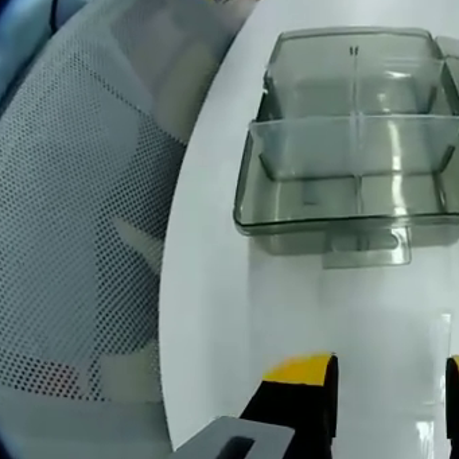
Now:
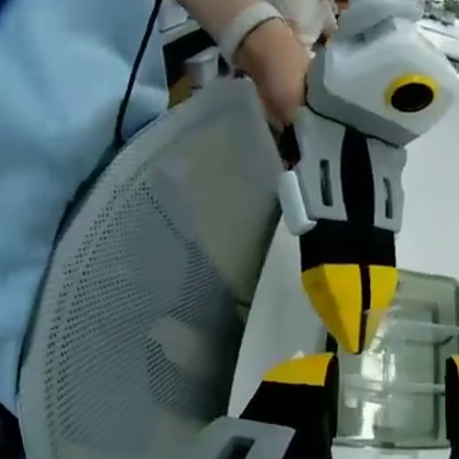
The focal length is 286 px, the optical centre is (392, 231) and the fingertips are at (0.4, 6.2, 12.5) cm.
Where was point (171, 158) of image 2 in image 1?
[103, 29]
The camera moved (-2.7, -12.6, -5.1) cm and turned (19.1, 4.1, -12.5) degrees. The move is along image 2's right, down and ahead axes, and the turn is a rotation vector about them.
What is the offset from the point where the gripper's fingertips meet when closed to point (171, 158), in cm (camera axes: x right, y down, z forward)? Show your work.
In image 1: (103, 29)
Lens distortion: too large to triangulate
Depth ≈ 18.9 cm
Right of the camera ≈ -19.4 cm
Down from the camera ≈ -6.4 cm
From the fingertips = (right, down, depth) − fingertips = (-19.4, -6.4, 18.9) − (0.4, 6.2, 12.5) = (-19.8, -12.6, 6.4) cm
Between the fingers? no
